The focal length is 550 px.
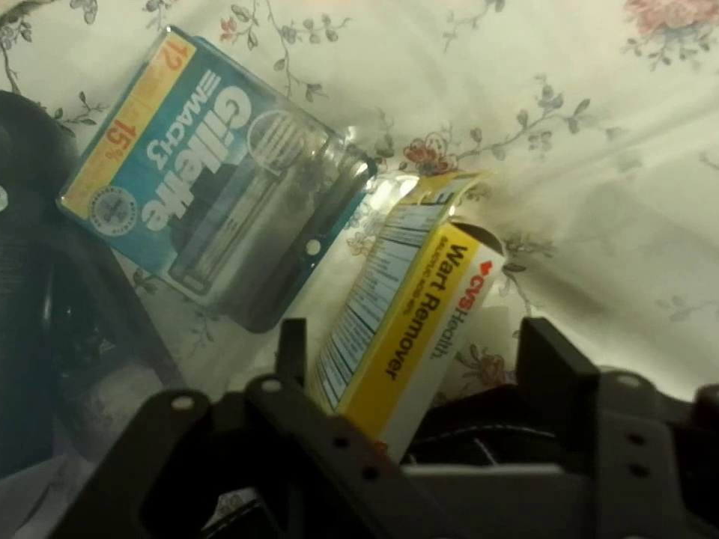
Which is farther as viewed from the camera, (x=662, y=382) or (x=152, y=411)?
(x=662, y=382)

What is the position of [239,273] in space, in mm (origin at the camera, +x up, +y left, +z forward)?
(-2, 51, 229)

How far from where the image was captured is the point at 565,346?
0.144 meters

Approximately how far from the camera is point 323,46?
251 mm

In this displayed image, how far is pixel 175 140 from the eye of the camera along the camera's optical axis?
221mm

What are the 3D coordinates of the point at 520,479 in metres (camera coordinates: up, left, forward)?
(-0.035, -0.027, 0.095)

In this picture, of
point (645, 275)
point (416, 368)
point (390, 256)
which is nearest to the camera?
point (416, 368)

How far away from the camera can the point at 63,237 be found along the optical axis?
0.243 meters

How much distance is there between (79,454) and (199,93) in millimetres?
178

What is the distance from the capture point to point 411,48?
249 mm

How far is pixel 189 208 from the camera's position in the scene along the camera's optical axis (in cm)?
22.4

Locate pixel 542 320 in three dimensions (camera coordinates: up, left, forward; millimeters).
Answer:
(-14, -50, 156)

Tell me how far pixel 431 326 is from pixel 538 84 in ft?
0.423

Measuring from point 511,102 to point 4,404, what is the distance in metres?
0.254

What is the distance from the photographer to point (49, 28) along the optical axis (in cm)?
25.8

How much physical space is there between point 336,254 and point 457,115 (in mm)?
83

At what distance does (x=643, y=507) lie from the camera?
0.254ft

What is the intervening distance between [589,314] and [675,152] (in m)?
0.077

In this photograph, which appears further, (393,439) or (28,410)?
(28,410)

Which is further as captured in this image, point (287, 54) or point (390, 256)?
point (287, 54)

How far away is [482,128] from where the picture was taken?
9.81 inches

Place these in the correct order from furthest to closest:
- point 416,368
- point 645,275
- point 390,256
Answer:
point 645,275, point 390,256, point 416,368

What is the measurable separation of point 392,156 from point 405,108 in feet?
0.072
